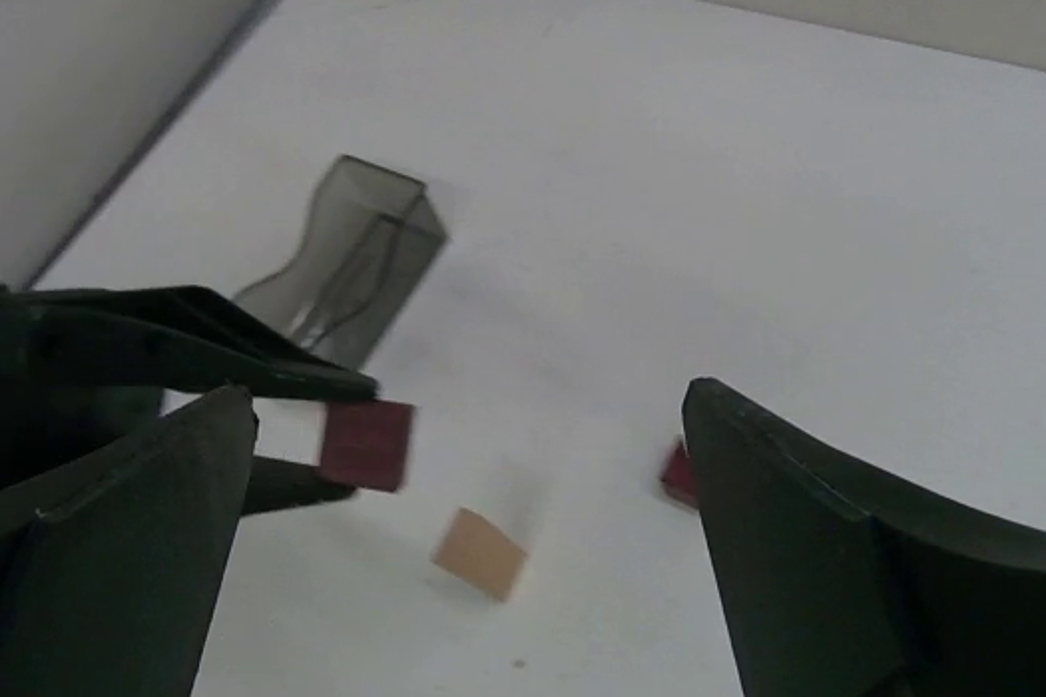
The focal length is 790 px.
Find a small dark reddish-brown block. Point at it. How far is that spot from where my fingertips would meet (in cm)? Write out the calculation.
Where the fingertips would meet: pixel (468, 398), depth ~ 14.9 cm
Small dark reddish-brown block: pixel (365, 435), depth ~ 27.0 cm
Forward = object depth - fingertip depth = 27.0 - 14.9 = 12.1 cm
Right of the fingertips ~ -4.0 cm
Down from the fingertips ~ 2.8 cm
Straight-line distance = sqrt(forward**2 + right**2 + down**2) = sqrt(12.1**2 + (-4.0)**2 + 2.8**2) = 13.0 cm
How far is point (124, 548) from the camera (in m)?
0.098
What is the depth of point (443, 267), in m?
0.569
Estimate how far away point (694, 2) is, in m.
0.625
